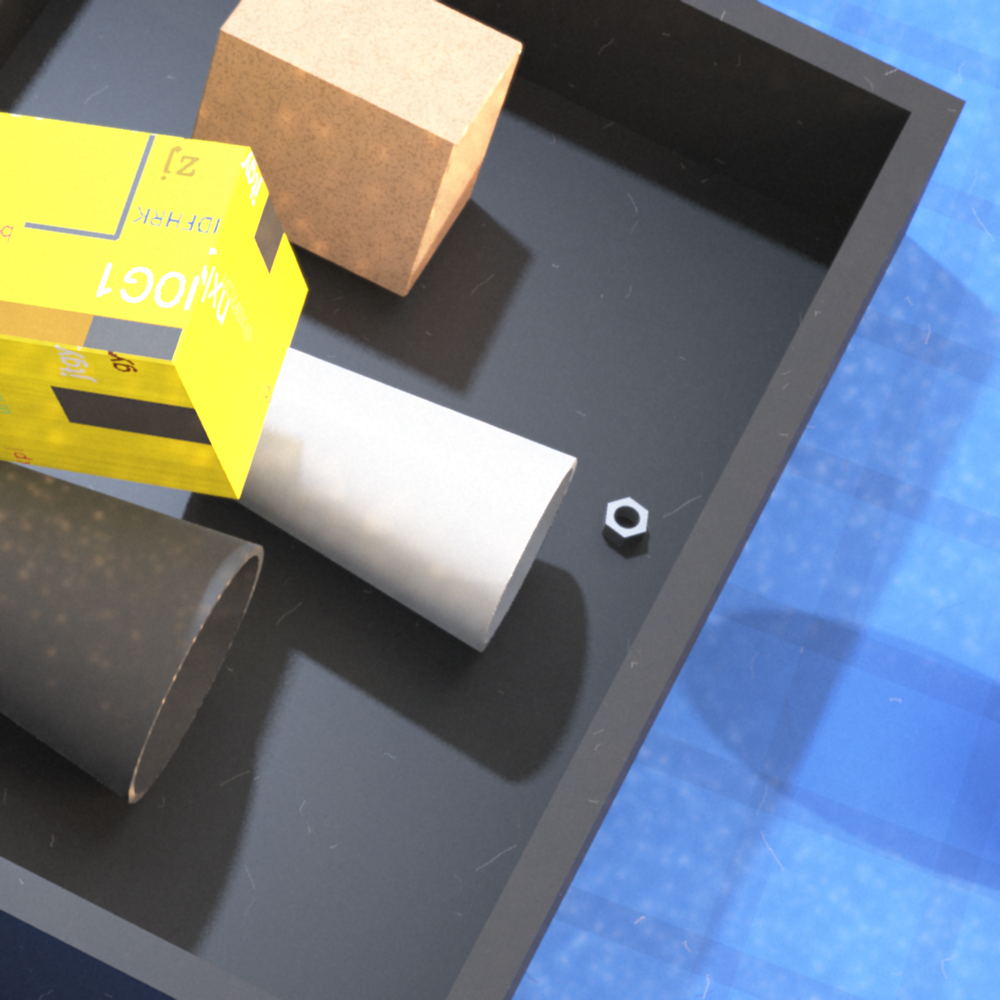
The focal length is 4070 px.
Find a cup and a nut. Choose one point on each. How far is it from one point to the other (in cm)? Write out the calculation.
Cup: at (405, 493), depth ≈ 120.4 cm
Nut: at (629, 512), depth ≈ 127.9 cm
Difference across the image ≈ 6.9 cm
Depth difference = 127.9 - 120.4 = 7.5 cm
Distance = √(difference across the image² + depth difference²) = √(6.9² + 7.5²) = 10.2 cm
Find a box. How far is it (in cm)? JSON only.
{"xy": [360, 121], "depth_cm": 125.5}
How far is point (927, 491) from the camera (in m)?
1.310
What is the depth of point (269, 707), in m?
1.225
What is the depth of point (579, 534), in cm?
127.5
